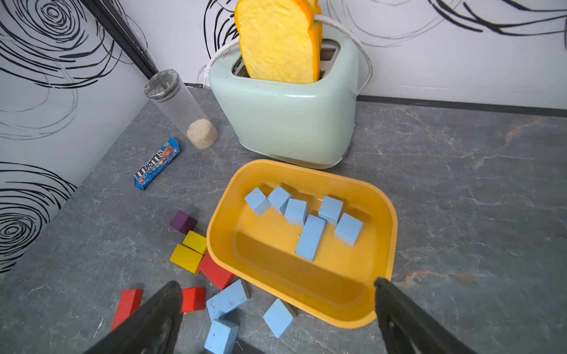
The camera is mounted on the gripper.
[request] Looking at the yellow tray, how wide is it?
[reply] 6.5 inches
[request] How much length does the yellow tray have?
[reply] 9.6 inches
[request] Depth estimate for the blue cube near (331, 205), please.
[reply] 11.8 inches
[request] Q: distance between the light-blue block near (311, 234) and the yellow tray near (327, 285)?
[reply] 2.7 inches
